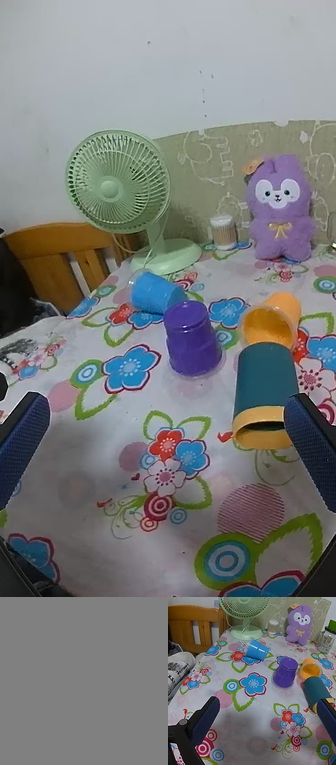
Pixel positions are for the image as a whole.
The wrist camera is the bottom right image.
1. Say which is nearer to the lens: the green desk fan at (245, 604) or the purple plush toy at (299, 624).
The green desk fan
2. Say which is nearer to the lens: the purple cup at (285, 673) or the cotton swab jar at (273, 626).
The purple cup
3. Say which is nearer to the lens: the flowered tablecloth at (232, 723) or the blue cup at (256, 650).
The flowered tablecloth
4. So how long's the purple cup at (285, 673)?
Approx. 9.5cm
